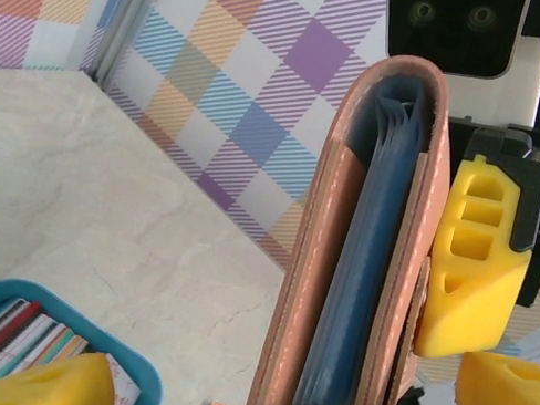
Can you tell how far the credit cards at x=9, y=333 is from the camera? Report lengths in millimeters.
Around 382 mm.

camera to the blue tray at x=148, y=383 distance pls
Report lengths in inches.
Around 16.6 in.

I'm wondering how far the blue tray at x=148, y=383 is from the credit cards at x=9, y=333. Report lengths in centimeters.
Around 13.3 cm.

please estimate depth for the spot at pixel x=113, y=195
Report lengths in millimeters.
Around 637 mm.

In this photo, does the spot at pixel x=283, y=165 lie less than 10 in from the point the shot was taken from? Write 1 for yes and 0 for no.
0

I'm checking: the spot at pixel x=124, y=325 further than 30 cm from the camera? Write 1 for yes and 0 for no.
1

